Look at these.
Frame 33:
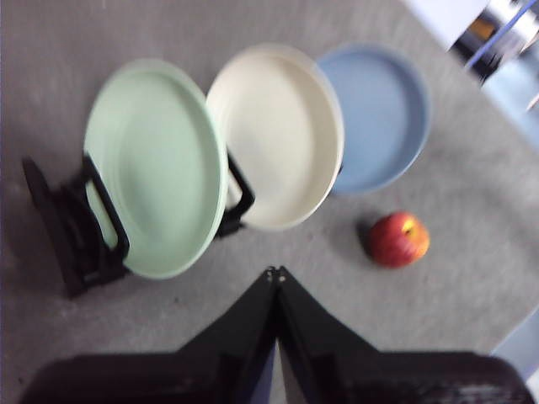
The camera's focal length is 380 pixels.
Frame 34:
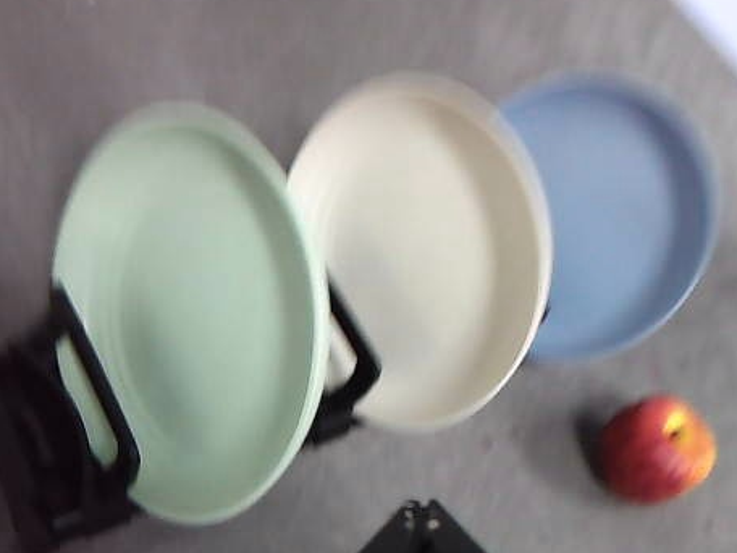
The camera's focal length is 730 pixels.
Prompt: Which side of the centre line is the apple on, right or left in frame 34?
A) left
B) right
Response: B)

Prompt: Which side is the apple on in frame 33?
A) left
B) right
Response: B)

